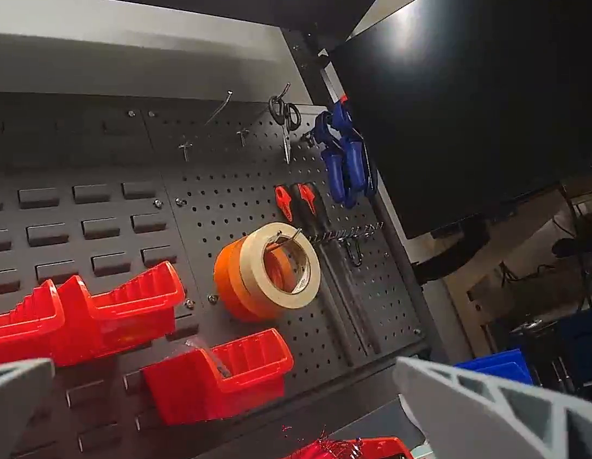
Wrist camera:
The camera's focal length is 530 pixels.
distance camera the point at (x=448, y=182)
[cm] Just the number. 84.7
Tell me if the point at (x=531, y=111) is nearer to the camera than 100 cm. Write 1 for yes and 0 for no. 1
The point at (x=461, y=21) is how far from the camera, in cm? Just the number. 82.0
What distance separates the point at (x=395, y=406) from the camera, in cm? Just the number. 86.0
Let me know the depth of the point at (x=122, y=83). [cm] Just the number. 92.4
Could you work out the distance between the point at (x=122, y=83) and the point at (x=448, y=182), in cm? Just the number. 59.0
In this picture, how far from the camera is the point at (x=283, y=196), in cm? Just the number. 87.7
Estimate depth: the point at (x=456, y=19). [cm] Just the number. 82.4
